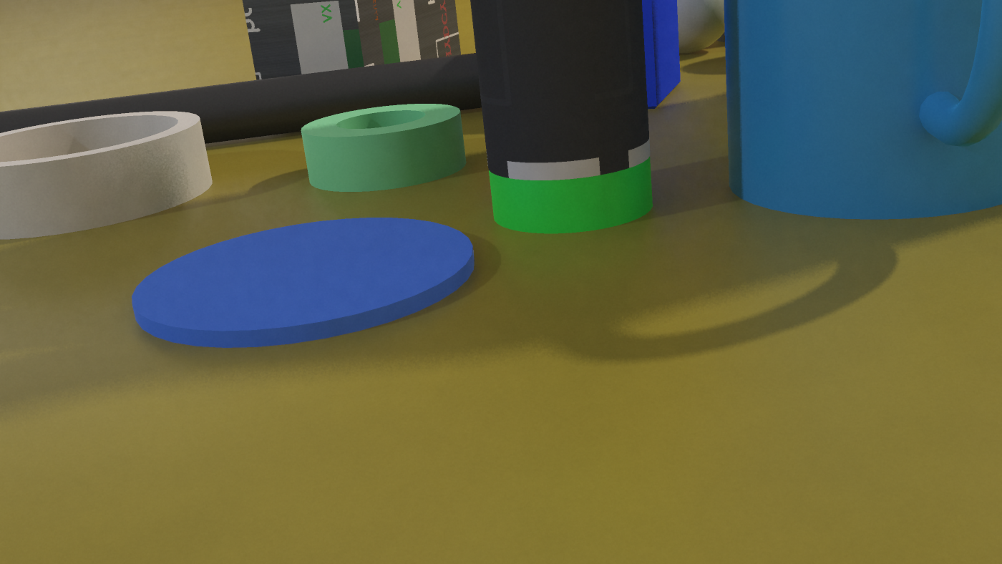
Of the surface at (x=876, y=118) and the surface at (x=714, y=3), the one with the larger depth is the surface at (x=714, y=3).
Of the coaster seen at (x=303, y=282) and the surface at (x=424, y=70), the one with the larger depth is the surface at (x=424, y=70).
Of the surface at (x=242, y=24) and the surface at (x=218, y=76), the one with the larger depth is the surface at (x=242, y=24).
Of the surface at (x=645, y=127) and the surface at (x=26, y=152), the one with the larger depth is the surface at (x=26, y=152).
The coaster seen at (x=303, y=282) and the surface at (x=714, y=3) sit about 37.4 centimetres from each other.
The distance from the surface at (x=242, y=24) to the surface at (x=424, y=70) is 75.9 centimetres.
